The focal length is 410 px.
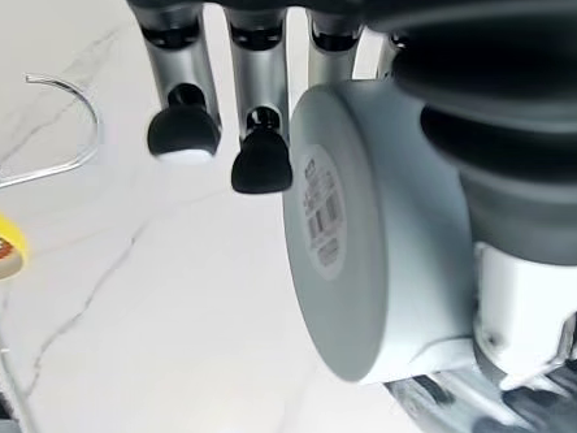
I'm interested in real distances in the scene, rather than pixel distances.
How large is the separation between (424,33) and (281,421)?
750mm

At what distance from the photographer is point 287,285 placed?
842mm

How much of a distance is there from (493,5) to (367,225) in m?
0.078

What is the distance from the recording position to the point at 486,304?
0.335 ft

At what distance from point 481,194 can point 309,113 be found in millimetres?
89

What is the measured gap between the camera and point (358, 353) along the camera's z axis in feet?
0.463

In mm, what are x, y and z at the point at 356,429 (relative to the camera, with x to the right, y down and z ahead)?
(124, 388, 735)

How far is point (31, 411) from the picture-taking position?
0.626 meters

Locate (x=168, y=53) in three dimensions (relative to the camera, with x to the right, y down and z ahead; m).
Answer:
(-0.042, -0.058, 0.148)

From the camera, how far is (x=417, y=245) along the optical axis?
12.4 cm

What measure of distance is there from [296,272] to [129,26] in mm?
1166

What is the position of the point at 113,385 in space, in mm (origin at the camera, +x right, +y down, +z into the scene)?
(-271, 264, 672)

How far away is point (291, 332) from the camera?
793 millimetres

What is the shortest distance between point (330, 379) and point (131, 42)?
95.7 centimetres

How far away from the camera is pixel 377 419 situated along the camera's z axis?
0.755 m

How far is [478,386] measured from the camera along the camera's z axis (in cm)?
15.3

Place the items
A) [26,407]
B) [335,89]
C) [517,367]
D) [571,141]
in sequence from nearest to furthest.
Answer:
1. [571,141]
2. [517,367]
3. [335,89]
4. [26,407]

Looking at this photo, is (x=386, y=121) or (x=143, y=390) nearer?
(x=386, y=121)

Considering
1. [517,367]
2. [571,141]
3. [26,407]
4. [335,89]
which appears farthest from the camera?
[26,407]

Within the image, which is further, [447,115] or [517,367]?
[517,367]

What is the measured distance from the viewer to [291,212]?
185 millimetres

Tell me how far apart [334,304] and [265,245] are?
2.377ft

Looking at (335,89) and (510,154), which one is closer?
(510,154)
